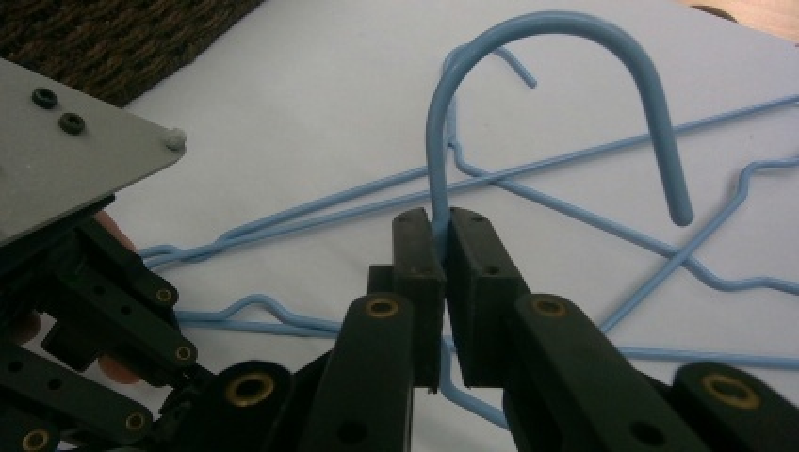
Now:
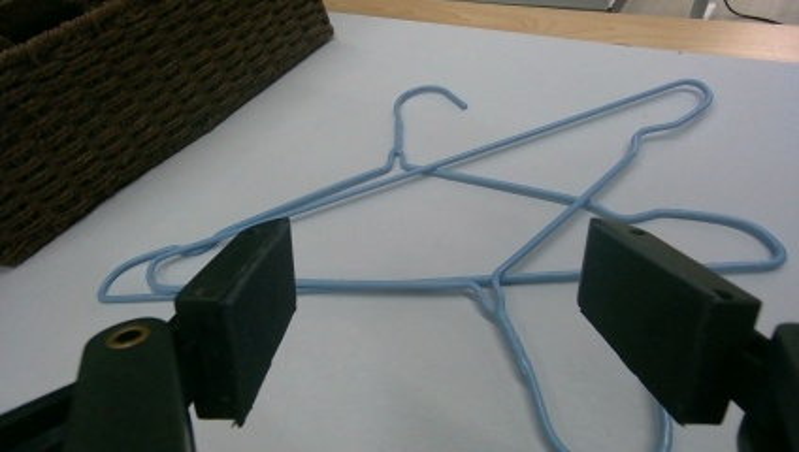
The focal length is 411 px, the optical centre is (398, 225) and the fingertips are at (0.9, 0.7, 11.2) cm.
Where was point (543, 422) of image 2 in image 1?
out of view
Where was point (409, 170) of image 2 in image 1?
[473, 175]
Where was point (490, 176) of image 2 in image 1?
[570, 198]
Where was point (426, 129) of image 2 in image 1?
[485, 109]
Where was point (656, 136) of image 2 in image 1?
[769, 172]
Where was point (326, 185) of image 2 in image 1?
[366, 181]
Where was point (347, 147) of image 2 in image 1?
[383, 123]
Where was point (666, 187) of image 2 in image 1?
[774, 247]
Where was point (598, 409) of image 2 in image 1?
out of view
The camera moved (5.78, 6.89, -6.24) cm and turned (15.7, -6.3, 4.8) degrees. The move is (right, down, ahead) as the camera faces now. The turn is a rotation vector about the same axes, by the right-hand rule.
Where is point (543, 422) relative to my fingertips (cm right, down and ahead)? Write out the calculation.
Same point in image 1: out of view, so can't triangulate
Estimated depth ≈ 17.1 cm
Right of the camera = (x - centre x) × depth / focal length = (543 - 398) × 17.1 / 411 = 6.0 cm
Down from the camera = (y - centre y) × depth / focal length = (422 - 225) × 17.1 / 411 = 8.2 cm
Offset = (right, down, depth) - fingertips = (6.0, 8.2, 17.1) - (0.9, 0.7, 11.2) = (5.1, 7.5, 5.9) cm
Between the fingers? no
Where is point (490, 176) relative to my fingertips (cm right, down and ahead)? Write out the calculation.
Same point in image 1: (570, 198)
Lens distortion: small
Corrected for the turn = (570, 198) rotated by (-15.7, 6.3, -4.8) degrees = (631, 296)
Shift in x = 631 - 490 = 141 px
Pixels from centre = 631 - 398 = 233 px
Depth = (focal length × move right - pixels from centre × move ahead) / shift = (411 × 5.78 - 233 × (-6.24)) / 141 = (2375.58 - (-1453.92)) / 141 = 3829.5 / 141 = 27.2 cm
Right of the camera = (x - centre x) × depth / focal length = (490 - 398) × 27.2 / 411 = 6.1 cm
Down from the camera = (y - centre y) × depth / focal length = (176 - 225) × 27.2 / 411 = -3.2 cm
Offset = (right, down, depth) - fingertips = (6.1, -3.2, 27.2) - (0.9, 0.7, 11.2) = (5.2, -3.9, 16.0) cm
Between the fingers? no
